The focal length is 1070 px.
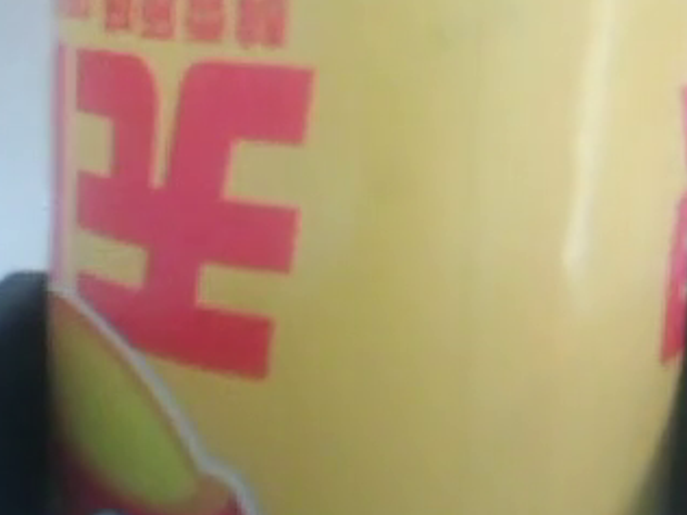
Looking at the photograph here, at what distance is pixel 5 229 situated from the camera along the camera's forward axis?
0.20 m

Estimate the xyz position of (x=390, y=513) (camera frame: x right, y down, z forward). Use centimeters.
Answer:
(0.4, 2.0, 8.5)

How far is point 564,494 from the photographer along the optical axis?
0.293 ft

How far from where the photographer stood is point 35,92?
198mm

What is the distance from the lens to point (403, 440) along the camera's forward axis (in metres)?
0.09

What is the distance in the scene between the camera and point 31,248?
0.20m

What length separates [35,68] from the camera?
197mm

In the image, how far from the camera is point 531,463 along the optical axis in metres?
0.09

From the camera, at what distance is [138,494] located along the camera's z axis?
0.303 ft

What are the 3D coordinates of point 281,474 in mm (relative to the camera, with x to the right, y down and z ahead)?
(-5, 17, 84)

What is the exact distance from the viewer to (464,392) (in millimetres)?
84
